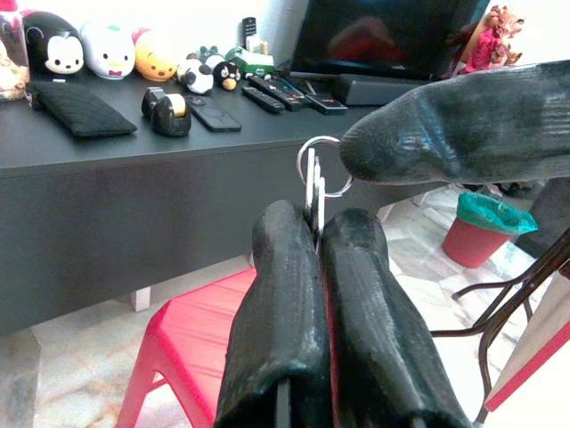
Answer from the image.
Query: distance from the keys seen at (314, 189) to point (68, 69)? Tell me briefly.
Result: Around 30.0 inches.
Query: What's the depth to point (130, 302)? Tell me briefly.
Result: Around 39.1 inches.
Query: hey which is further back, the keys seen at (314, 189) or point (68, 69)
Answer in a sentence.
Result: The farther one is point (68, 69).
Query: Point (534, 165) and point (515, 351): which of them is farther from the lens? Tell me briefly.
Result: point (515, 351)
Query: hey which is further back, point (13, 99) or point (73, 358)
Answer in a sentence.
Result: Point (73, 358) is further away.
